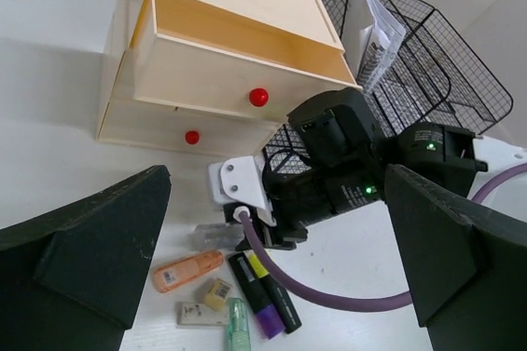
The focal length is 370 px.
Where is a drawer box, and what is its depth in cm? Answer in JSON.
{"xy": [133, 123], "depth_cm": 45.0}
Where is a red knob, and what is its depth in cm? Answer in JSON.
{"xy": [258, 95], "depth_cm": 35.5}
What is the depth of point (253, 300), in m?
0.43
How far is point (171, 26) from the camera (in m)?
0.35
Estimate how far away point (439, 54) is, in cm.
101.3
